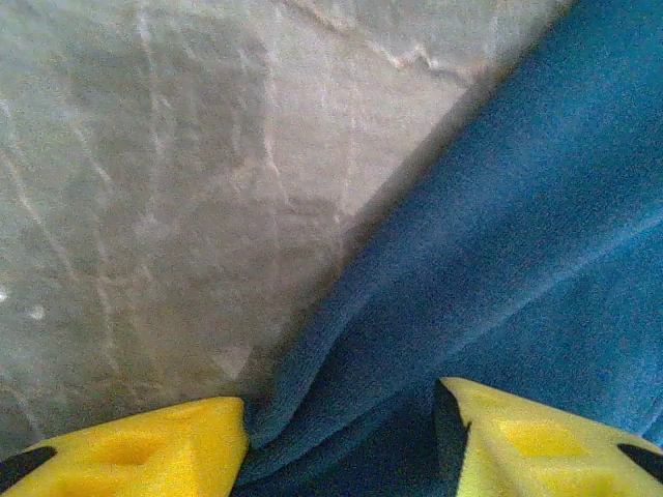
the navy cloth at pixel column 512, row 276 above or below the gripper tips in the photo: above
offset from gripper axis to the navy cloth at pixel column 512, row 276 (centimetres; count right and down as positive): 4, -3
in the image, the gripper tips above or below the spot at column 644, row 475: above
